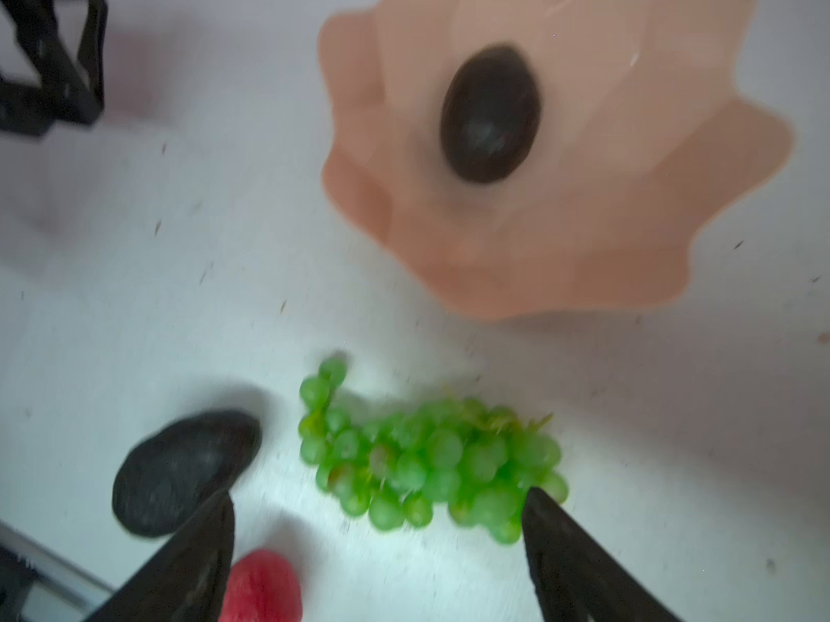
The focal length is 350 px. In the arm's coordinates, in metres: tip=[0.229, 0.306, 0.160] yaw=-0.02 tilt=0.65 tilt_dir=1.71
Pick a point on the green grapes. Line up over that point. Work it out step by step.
Green grapes: pixel (433, 457)
Going straight down, the gripper lands at: (398, 439)
Error right in the picture ~ 0.018 m
Error up in the picture ~ -0.006 m
Picture right, in the arm's axes = (cos(yaw), sin(yaw)) = (cos(-0.02), sin(-0.02)) = (1.000, -0.020)
Picture up, in the arm's axes = (-sin(yaw), cos(yaw)) = (0.020, 1.000)
Move = error right * picture right + error up * picture up = 0.018 * (1.000, -0.020) + (-0.006) * (0.020, 1.000) = (0.018, -0.006) m
Target = tip + move = (0.229, 0.306) + (0.018, -0.006) = (0.247, 0.300) m
Length of the move = sqrt(0.018**2 + (-0.006)**2) = 0.019 m
Already lined up (within 0.02 m)? 0.019 < 0.02, so yes
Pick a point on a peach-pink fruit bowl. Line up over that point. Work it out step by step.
Peach-pink fruit bowl: pixel (650, 242)
Going straight down, the gripper lands at: (398, 439)
Error right in the picture ~ 0.145 m
Error up in the picture ~ 0.101 m
Picture right, in the arm's axes = (cos(yaw), sin(yaw)) = (cos(-0.02), sin(-0.02)) = (1.000, -0.020)
Picture up, in the arm's axes = (-sin(yaw), cos(yaw)) = (0.020, 1.000)
Move = error right * picture right + error up * picture up = 0.145 * (1.000, -0.020) + 0.101 * (0.020, 1.000) = (0.147, 0.098) m
Target = tip + move = (0.229, 0.306) + (0.147, 0.098) = (0.376, 0.404) m
Length of the move = sqrt(0.147**2 + 0.098**2) = 0.177 m
Already lined up (within 0.02 m)? 0.177 >= 0.02, so no
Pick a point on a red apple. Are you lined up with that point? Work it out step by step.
Red apple: pixel (261, 587)
Going straight down, the gripper lands at: (398, 439)
Error right in the picture ~ -0.082 m
Error up in the picture ~ -0.082 m
Picture right, in the arm's axes = (cos(yaw), sin(yaw)) = (cos(-0.02), sin(-0.02)) = (1.000, -0.020)
Picture up, in the arm's axes = (-sin(yaw), cos(yaw)) = (0.020, 1.000)
Move = error right * picture right + error up * picture up = -0.082 * (1.000, -0.020) + (-0.082) * (0.020, 1.000) = (-0.084, -0.080) m
Target = tip + move = (0.229, 0.306) + (-0.084, -0.080) = (0.145, 0.226) m
Length of the move = sqrt((-0.084)**2 + (-0.080)**2) = 0.116 m
Lined up (within 0.02 m)? 0.116 >= 0.02, so no
